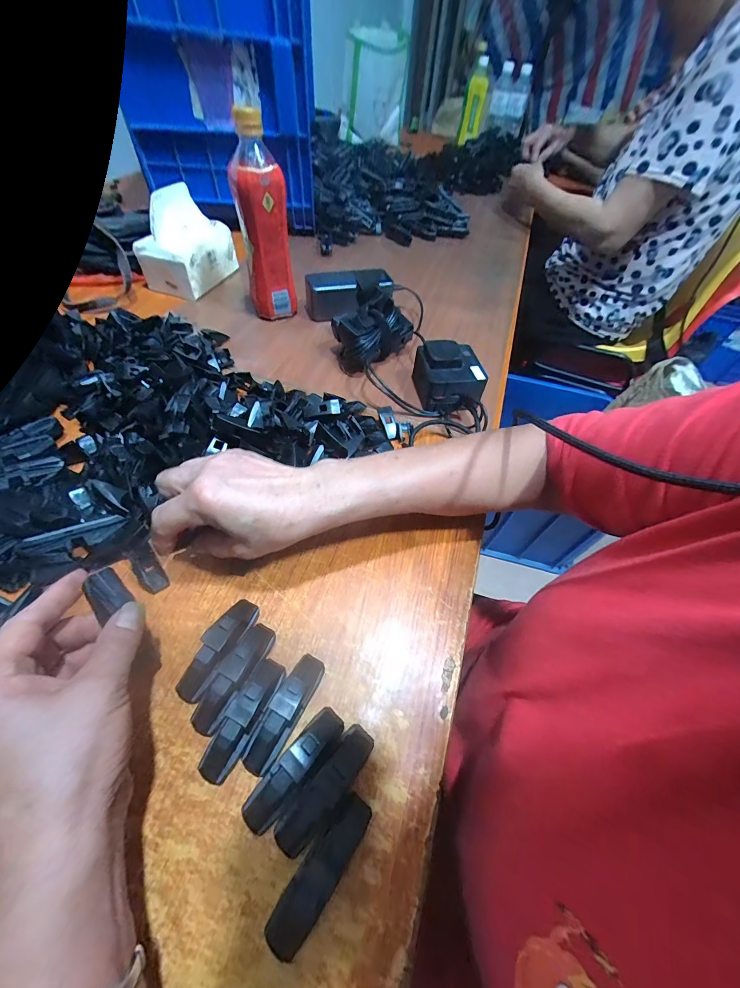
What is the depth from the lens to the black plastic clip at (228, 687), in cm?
25.4
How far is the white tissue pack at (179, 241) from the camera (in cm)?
56.5
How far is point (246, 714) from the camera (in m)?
0.230
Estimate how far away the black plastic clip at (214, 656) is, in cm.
26.4
